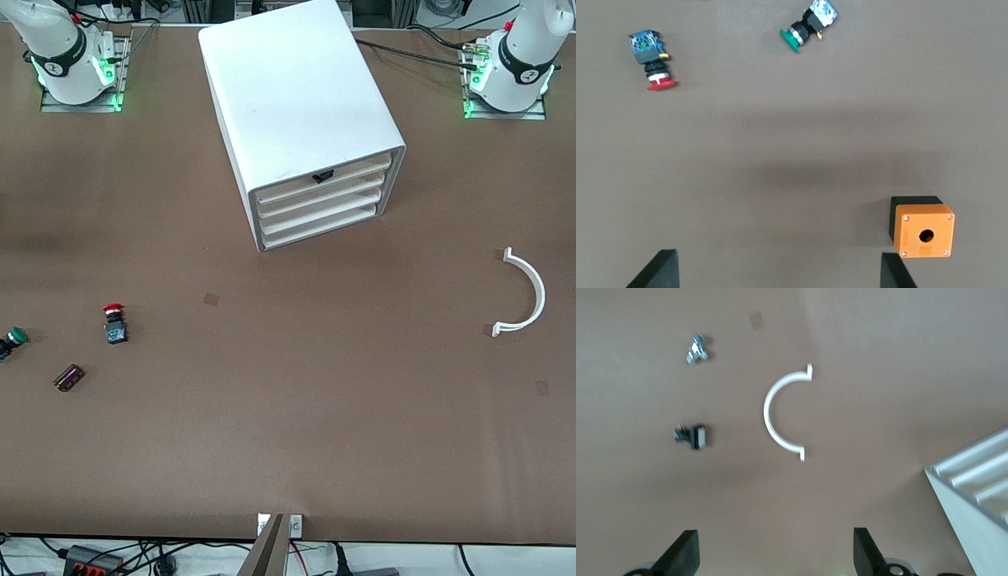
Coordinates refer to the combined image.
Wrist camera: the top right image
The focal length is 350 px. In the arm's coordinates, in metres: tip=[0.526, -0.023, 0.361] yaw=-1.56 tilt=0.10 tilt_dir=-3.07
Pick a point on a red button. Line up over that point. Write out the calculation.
Red button: at (654, 60)
Spot straight below the gripper: (794, 121)
Error right in the image ≈ -0.190 m
Error up in the image ≈ 0.095 m
Image right, in the arm's axes = (cos(yaw), sin(yaw)) = (cos(-1.56), sin(-1.56)) = (0.011, -1.000)
Image up, in the arm's axes = (-sin(yaw), cos(yaw)) = (1.000, 0.011)
Move = error right * image right + error up * image up = -0.190 * (0.011, -1.000) + 0.095 * (1.000, 0.011) = (0.093, 0.191) m
Target = tip + move = (0.526, -0.023) + (0.093, 0.191) = (0.619, 0.168) m
Distance to move = sqrt(0.093^2 + 0.191^2) = 0.212 m
Already lined up (within 0.02 m)? 0.212 >= 0.02, so no
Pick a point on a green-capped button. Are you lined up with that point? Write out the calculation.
Green-capped button: at (807, 24)
Spot straight below the gripper: (794, 121)
Error right in the image ≈ 0.021 m
Error up in the image ≈ 0.139 m
Image right, in the arm's axes = (cos(yaw), sin(yaw)) = (cos(-1.56), sin(-1.56)) = (0.011, -1.000)
Image up, in the arm's axes = (-sin(yaw), cos(yaw)) = (1.000, 0.011)
Move = error right * image right + error up * image up = 0.021 * (0.011, -1.000) + 0.139 * (1.000, 0.011) = (0.139, -0.019) m
Target = tip + move = (0.526, -0.023) + (0.139, -0.019) = (0.665, -0.042) m
Distance to move = sqrt(0.139^2 + (-0.019)^2) = 0.140 m
Lined up (within 0.02 m)? 0.140 >= 0.02, so no
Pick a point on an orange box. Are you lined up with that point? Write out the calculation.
Orange box: at (923, 226)
Spot straight below the gripper: (794, 121)
Error right in the image ≈ 0.185 m
Error up in the image ≈ -0.147 m
Image right, in the arm's axes = (cos(yaw), sin(yaw)) = (cos(-1.56), sin(-1.56)) = (0.011, -1.000)
Image up, in the arm's axes = (-sin(yaw), cos(yaw)) = (1.000, 0.011)
Move = error right * image right + error up * image up = 0.185 * (0.011, -1.000) + (-0.147) * (1.000, 0.011) = (-0.145, -0.187) m
Target = tip + move = (0.526, -0.023) + (-0.145, -0.187) = (0.381, -0.210) m
Distance to move = sqrt((-0.145)^2 + (-0.187)^2) = 0.237 m
Lined up (within 0.02 m)? 0.237 >= 0.02, so no
